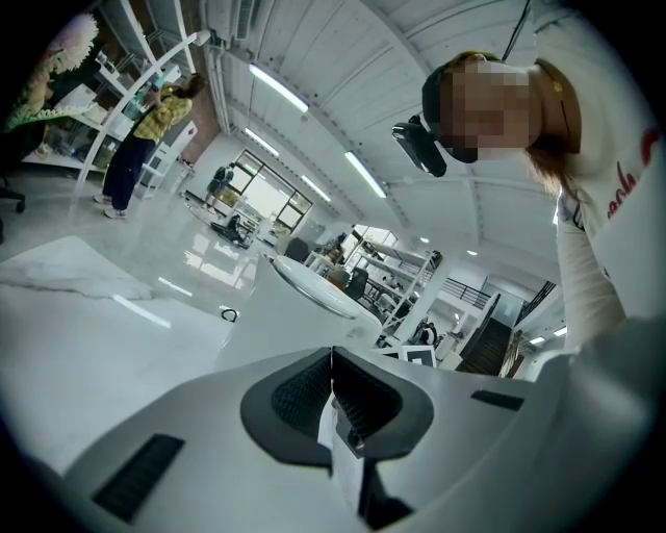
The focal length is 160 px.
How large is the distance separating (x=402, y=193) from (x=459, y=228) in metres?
1.498

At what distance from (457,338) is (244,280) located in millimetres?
5445

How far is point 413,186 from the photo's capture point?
9.128 feet

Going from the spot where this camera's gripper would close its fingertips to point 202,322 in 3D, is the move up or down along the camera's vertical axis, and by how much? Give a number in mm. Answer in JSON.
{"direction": "down", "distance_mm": 76}

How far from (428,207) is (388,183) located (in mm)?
1026

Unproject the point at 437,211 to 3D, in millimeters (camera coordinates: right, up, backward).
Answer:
(2227, 1263, -2930)

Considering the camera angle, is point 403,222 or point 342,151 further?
point 403,222

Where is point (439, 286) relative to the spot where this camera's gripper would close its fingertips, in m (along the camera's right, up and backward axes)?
(2.216, -0.297, -2.847)

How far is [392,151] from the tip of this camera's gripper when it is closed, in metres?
3.212

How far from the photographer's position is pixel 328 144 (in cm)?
304.5

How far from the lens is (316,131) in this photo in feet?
9.249

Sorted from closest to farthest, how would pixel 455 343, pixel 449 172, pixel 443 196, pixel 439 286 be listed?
pixel 449 172
pixel 443 196
pixel 439 286
pixel 455 343

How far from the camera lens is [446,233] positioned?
321.1cm

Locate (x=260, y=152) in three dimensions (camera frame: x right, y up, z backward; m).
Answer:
(-2.451, 3.933, -4.252)

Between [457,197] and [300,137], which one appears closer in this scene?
[457,197]

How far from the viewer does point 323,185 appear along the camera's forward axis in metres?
4.660

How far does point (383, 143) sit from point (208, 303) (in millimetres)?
3318

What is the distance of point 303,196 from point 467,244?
199.72 inches

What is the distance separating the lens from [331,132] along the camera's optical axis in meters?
2.428

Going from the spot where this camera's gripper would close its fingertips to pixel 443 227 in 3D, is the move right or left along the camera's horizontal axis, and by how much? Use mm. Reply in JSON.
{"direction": "right", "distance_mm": 2588}

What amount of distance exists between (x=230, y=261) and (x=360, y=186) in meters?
3.648

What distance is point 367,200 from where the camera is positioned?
14.305ft

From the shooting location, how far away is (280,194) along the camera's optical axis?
4.970 meters

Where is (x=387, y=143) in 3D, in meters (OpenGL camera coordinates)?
(0.909, 2.171, -2.181)

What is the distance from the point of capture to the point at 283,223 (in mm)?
5245

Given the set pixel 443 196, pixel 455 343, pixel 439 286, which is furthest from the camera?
pixel 455 343

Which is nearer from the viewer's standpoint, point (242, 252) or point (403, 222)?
point (242, 252)
